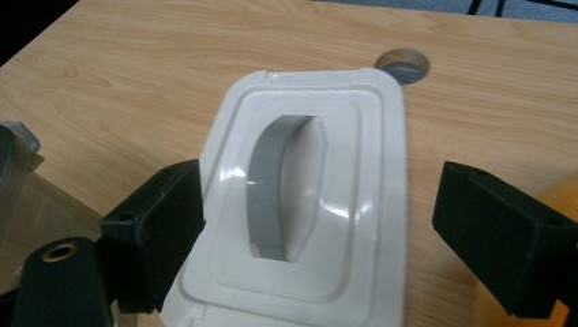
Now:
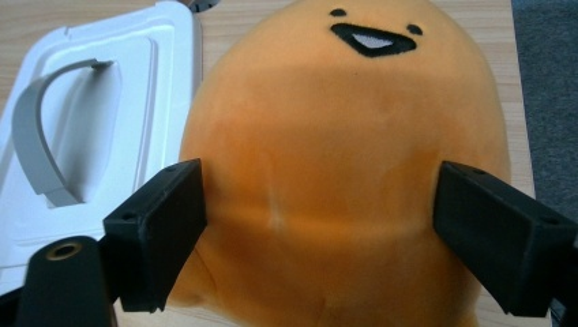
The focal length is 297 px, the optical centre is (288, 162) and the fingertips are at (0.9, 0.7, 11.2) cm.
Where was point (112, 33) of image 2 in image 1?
[313, 87]
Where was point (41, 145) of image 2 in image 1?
[276, 201]
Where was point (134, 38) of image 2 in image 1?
[335, 97]
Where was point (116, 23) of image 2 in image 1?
[318, 79]
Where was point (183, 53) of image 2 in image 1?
[394, 129]
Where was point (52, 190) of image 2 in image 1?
[268, 245]
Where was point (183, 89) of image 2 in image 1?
[397, 168]
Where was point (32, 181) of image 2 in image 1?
[251, 231]
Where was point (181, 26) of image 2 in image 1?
[391, 100]
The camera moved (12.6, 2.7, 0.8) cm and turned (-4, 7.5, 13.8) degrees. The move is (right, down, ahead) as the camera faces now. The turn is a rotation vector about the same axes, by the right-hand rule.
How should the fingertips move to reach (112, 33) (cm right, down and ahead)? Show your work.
In image 1: (313, 87)
Lens distortion: small
Corrected for the turn = (313, 87) rotated by (4, -7.5, -13.8) degrees = (253, 65)
Disparity in x = 253 - 112 = 141 px
Pixels from centre = 253 - 288 = -35 px
Depth = (focal length * move right - pixels from centre * move ahead) / disparity = (297 * 12.6 - (-35) * 0.8) / 141 = (3742.2 - (-28)) / 141 = 3770.2 / 141 = 26.7 cm
Right of the camera ≈ -16.0 cm
Down from the camera ≈ -11.8 cm
From the fingertips = (right, down, depth) - fingertips = (-16.0, -11.8, 26.7) - (0.9, 0.7, 11.2) = (-16.9, -12.5, 15.5) cm
Between the fingers? no
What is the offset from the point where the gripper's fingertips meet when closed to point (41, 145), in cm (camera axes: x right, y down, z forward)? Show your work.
In image 1: (276, 201)
Lens distortion: small
Corrected for the turn = (276, 201) rotated by (4, -7.5, -13.8) degrees = (244, 187)
Disparity in x = 244 - 41 = 203 px
Pixels from centre = 244 - 288 = -44 px
Depth = (focal length * move right - pixels from centre * move ahead) / disparity = (297 * 12.6 - (-44) * 0.8) / 203 = (3742.2 - (-35.2)) / 203 = 3777.4 / 203 = 18.6 cm
Right of the camera = (x - centre x) * depth / focal length = (41 - 288) * 18.6 / 297 = -15.5 cm
Down from the camera = (y - centre y) * depth / focal length = (145 - 162) * 18.6 / 297 = -1.1 cm
From the fingertips = (right, down, depth) - fingertips = (-15.5, -1.1, 18.6) - (0.9, 0.7, 11.2) = (-16.4, -1.8, 7.4) cm
Between the fingers? no
